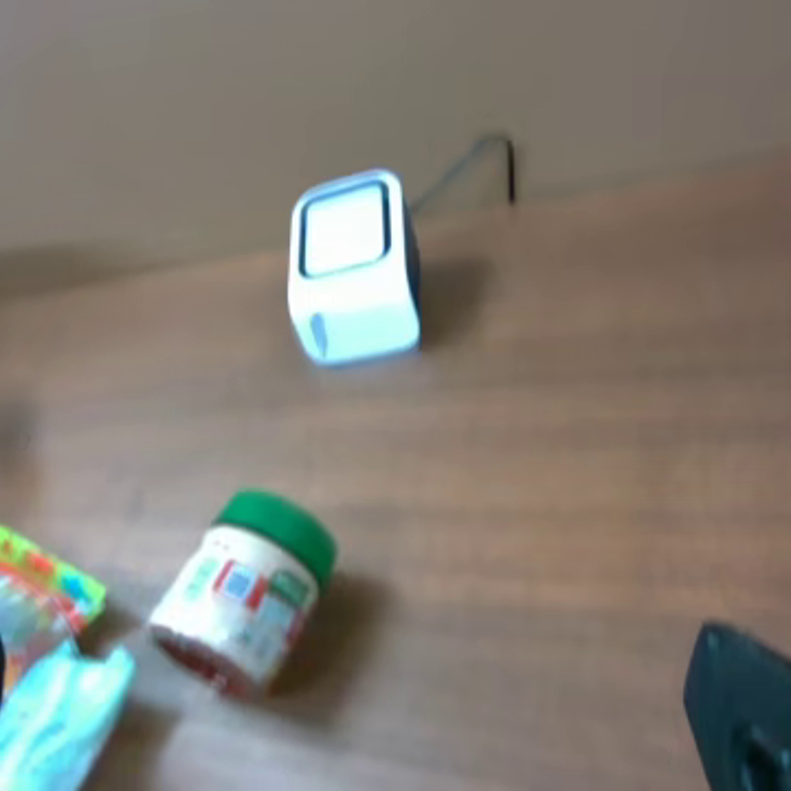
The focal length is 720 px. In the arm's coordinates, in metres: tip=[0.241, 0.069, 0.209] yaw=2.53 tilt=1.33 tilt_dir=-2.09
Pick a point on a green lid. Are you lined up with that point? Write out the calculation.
Green lid: at (255, 513)
Spot straight below the gripper: below the picture
Gap right in the picture ≈ -0.105 m
Gap up in the picture ≈ 0.186 m
Picture right, in the arm's axes = (cos(yaw), sin(yaw)) = (cos(2.53), sin(2.53)) = (-0.819, 0.574)
Picture up, in the arm's axes = (-sin(yaw), cos(yaw)) = (-0.574, -0.819)
Move = gap right × picture right + gap up × picture up = -0.105 × (-0.819, 0.574) + 0.186 × (-0.574, -0.819) = (-0.021, -0.213) m
Goal = tip + move = (0.241, 0.069) + (-0.021, -0.213) = (0.220, -0.144) m
Length of the move = √((-0.021)² + (-0.213)²) = 0.214 m
Lined up (within 0.02 m)? 0.214 ≥ 0.02, so no
